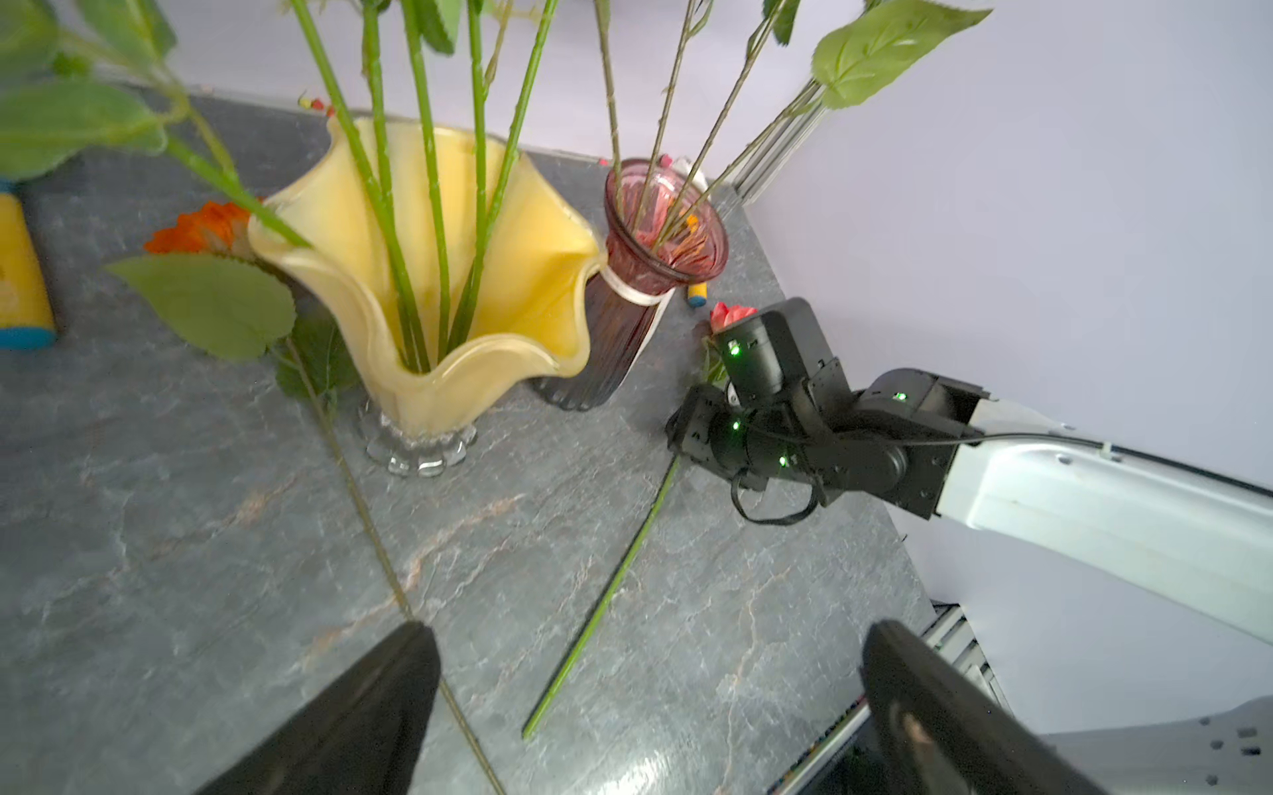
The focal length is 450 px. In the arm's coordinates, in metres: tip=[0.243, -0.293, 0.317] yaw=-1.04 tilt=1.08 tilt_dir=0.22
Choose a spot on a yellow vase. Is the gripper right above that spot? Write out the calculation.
Yellow vase: pixel (550, 258)
Going straight down, the gripper lands at: (435, 665)
Offset right in the image ≈ -0.008 m (measured in the arm's xy plane; from this camera angle, the point appears right of the landing spot)
Offset up in the image ≈ 0.186 m
Image right, in the arm's axes = (cos(yaw), sin(yaw)) = (cos(-1.04), sin(-1.04)) = (0.506, -0.862)
Image up, in the arm's axes = (-sin(yaw), cos(yaw)) = (0.862, 0.506)
Move = offset right × image right + offset up × image up = -0.008 × (0.506, -0.862) + 0.186 × (0.862, 0.506) = (0.156, 0.101) m
Target = tip + move = (0.243, -0.293) + (0.156, 0.101) = (0.399, -0.192) m
Distance to move = √(0.156² + 0.101²) = 0.186 m
Lined up (within 0.02 m)? 0.186 ≥ 0.02, so no
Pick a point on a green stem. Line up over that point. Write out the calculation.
Green stem: pixel (616, 581)
Going straight down, the gripper lands at: (435, 665)
Offset right in the image ≈ 0.140 m
Offset up in the image ≈ 0.062 m
Image right, in the arm's axes = (cos(yaw), sin(yaw)) = (cos(-1.04), sin(-1.04)) = (0.506, -0.862)
Image up, in the arm's axes = (-sin(yaw), cos(yaw)) = (0.862, 0.506)
Move = offset right × image right + offset up × image up = 0.140 × (0.506, -0.862) + 0.062 × (0.862, 0.506) = (0.124, -0.089) m
Target = tip + move = (0.243, -0.293) + (0.124, -0.089) = (0.367, -0.382) m
Distance to move = √(0.124² + (-0.089)²) = 0.153 m
Already lined up (within 0.02 m)? 0.153 ≥ 0.02, so no
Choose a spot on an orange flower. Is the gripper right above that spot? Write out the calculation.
Orange flower: pixel (209, 230)
Going straight down, the gripper lands at: (435, 665)
Offset right in the image ≈ -0.207 m
Offset up in the image ≈ 0.240 m
Image right, in the arm's axes = (cos(yaw), sin(yaw)) = (cos(-1.04), sin(-1.04)) = (0.506, -0.862)
Image up, in the arm's axes = (-sin(yaw), cos(yaw)) = (0.862, 0.506)
Move = offset right × image right + offset up × image up = -0.207 × (0.506, -0.862) + 0.240 × (0.862, 0.506) = (0.102, 0.300) m
Target = tip + move = (0.243, -0.293) + (0.102, 0.300) = (0.345, 0.007) m
Distance to move = √(0.102² + 0.300²) = 0.317 m
Lined up (within 0.02 m)? 0.317 ≥ 0.02, so no
